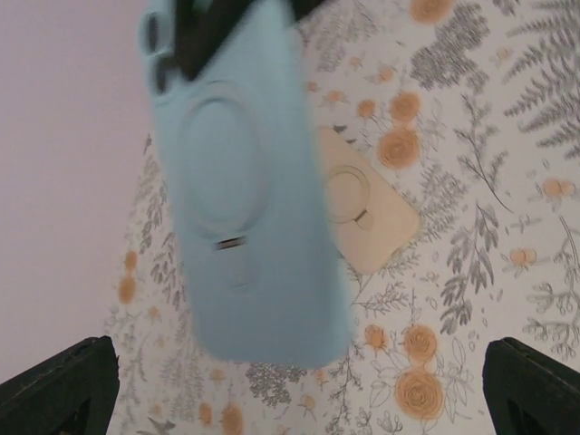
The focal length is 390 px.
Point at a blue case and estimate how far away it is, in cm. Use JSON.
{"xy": [235, 129], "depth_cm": 13.1}
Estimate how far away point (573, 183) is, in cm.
28.9
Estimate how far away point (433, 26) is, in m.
0.371
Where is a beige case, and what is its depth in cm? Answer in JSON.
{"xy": [373, 219], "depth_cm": 35.5}
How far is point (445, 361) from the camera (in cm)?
31.4
